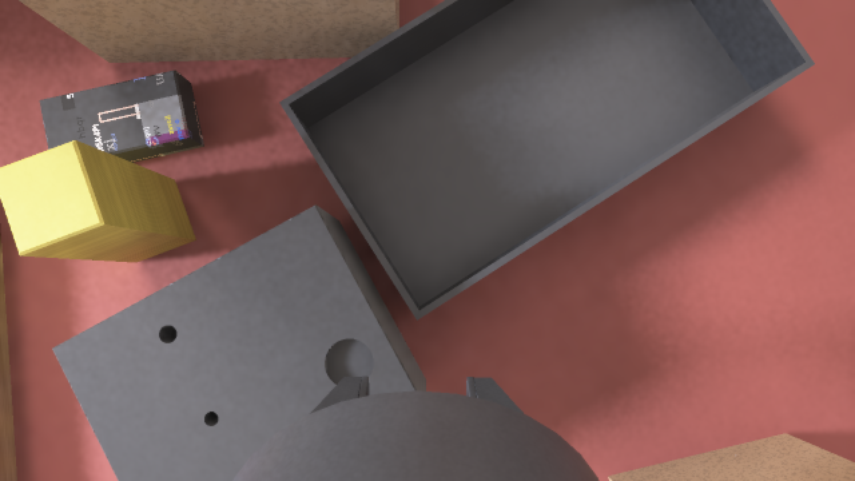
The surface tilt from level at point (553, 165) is 0°.
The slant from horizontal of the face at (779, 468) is 90°.
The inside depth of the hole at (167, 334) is 0.009 meters.
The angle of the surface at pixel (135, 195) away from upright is 0°.
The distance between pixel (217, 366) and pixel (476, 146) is 0.126 meters.
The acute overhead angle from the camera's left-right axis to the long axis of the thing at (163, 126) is 13°.
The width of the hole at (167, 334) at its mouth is 0.006 meters.
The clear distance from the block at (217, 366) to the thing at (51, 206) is 0.021 meters.
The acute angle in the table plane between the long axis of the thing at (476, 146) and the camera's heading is 53°.
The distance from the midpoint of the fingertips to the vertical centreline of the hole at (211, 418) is 0.065 meters.
